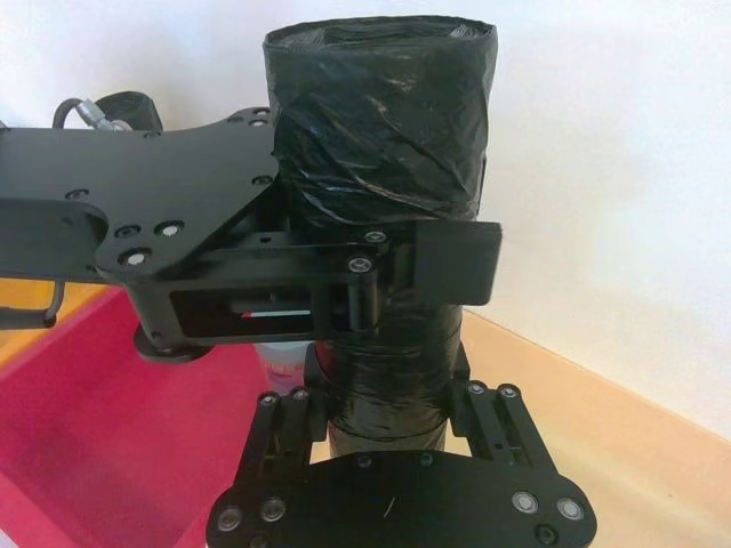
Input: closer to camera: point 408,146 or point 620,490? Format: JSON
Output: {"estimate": "point 408,146"}
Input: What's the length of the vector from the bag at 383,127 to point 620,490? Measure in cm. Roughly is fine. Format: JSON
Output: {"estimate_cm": 33}
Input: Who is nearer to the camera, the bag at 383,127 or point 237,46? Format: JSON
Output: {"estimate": "bag at 383,127"}
